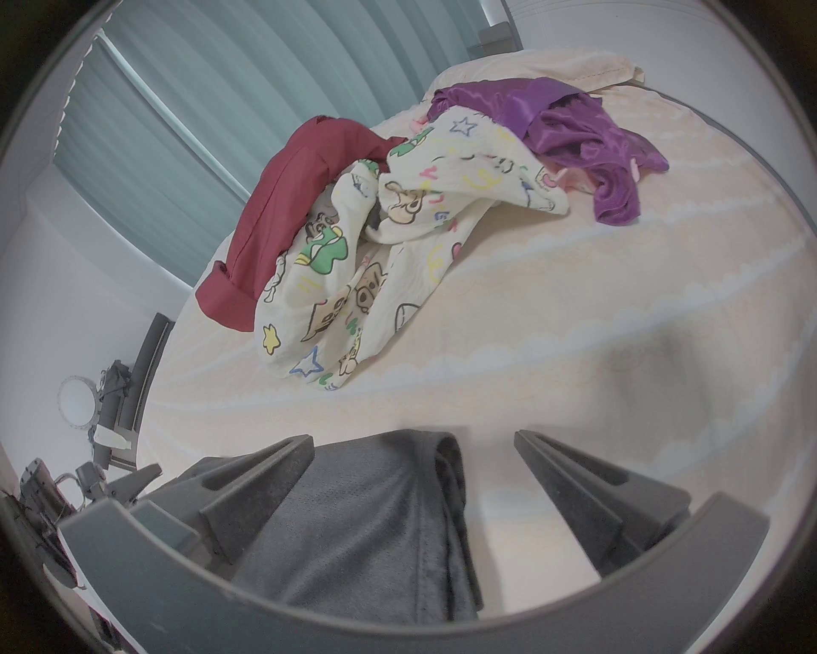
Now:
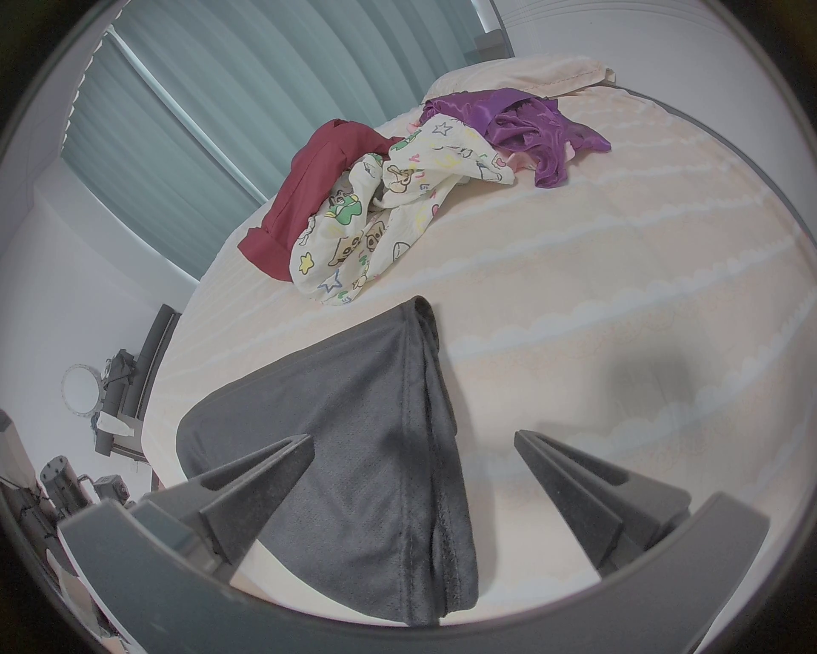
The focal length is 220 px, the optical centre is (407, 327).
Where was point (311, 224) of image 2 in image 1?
[280, 269]
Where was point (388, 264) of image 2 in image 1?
[388, 339]
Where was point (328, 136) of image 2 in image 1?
[304, 139]
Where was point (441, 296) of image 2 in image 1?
[473, 413]
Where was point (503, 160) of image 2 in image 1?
[551, 177]
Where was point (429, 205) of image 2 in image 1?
[447, 242]
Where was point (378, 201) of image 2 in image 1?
[372, 231]
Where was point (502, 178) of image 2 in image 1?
[555, 206]
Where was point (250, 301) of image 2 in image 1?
[227, 341]
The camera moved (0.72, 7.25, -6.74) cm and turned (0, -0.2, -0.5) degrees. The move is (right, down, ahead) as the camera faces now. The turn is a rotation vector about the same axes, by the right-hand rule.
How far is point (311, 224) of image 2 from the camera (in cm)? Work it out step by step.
Match in image 1: (280, 269)
Lens distortion: too large to triangulate
Depth ≈ 23.3 cm
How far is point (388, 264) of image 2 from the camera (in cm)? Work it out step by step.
Match in image 1: (388, 339)
Lens distortion: small
Corrected for the turn = (388, 339) rotated by (0, 0.2, 0.5) degrees = (389, 339)
Disparity in y = 339 - 264 = 75 px
Pixels from centre = 339 - 327 = 12 px
Depth = (focal length * move down - pixels from centre * move ahead) / disparity = (220 * 7.25 - 12 * (-6.74)) / 75 = (1595 - (-80.88)) / 75 = 1675.88 / 75 = 22.3 cm
